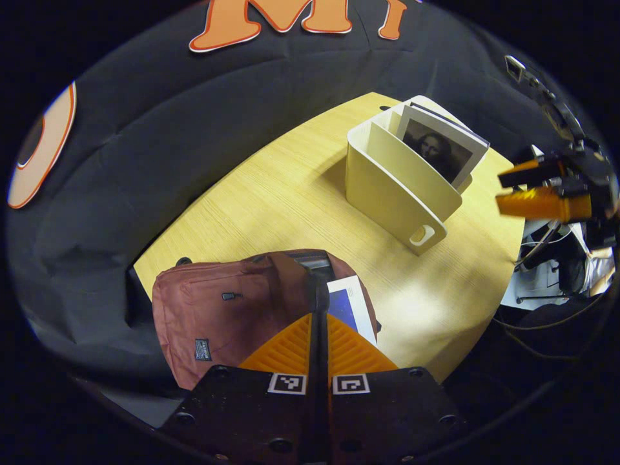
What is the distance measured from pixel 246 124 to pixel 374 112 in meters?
0.517

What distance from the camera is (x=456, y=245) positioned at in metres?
0.427

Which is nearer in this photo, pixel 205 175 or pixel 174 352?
pixel 174 352

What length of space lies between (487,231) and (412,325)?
1.249 ft

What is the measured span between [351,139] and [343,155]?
25.7 centimetres

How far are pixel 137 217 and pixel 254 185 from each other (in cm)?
32.9

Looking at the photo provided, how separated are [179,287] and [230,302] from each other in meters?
0.114

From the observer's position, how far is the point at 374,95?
71.8 centimetres

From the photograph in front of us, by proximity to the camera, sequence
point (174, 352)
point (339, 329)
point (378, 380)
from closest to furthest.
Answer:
point (378, 380) < point (339, 329) < point (174, 352)

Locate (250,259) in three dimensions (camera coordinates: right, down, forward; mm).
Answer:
(-118, 59, 392)

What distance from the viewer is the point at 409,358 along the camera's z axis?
33.0 cm

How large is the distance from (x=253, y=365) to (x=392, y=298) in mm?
386

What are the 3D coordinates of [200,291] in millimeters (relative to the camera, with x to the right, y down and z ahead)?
(-212, 128, 345)

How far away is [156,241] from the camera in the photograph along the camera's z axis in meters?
0.495

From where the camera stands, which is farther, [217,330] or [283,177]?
[283,177]

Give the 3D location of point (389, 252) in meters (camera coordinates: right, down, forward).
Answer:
(0.177, 0.049, 0.436)

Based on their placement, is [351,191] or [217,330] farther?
[351,191]

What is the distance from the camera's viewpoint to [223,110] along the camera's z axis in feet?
1.096

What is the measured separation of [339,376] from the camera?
0.065m

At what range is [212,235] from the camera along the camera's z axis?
19.31 inches

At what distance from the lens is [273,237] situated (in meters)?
0.475

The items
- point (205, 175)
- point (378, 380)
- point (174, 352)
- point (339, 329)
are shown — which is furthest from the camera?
point (205, 175)

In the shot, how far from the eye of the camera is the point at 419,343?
34.3 cm
